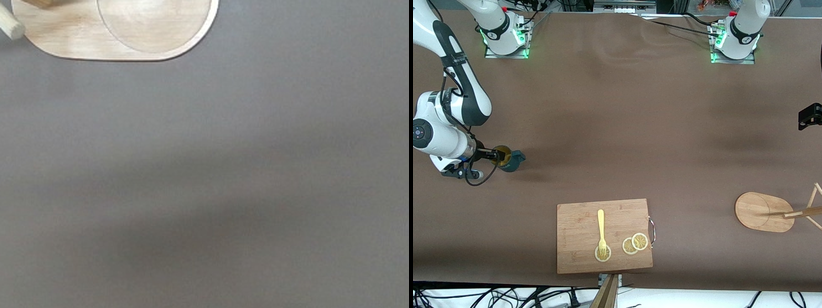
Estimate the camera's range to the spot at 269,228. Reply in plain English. Measured from the camera, the spot at 269,228 is 0.549m away.
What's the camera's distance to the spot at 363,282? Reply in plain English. The depth at the spot at 363,282 is 0.566m.
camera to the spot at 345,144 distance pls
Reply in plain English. The spot at 345,144 sits 0.536m from the camera.
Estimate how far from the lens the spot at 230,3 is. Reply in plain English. The photo places the spot at 230,3 at a depth of 0.503m.
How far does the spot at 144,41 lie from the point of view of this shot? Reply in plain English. The spot at 144,41 sits 0.500m from the camera.
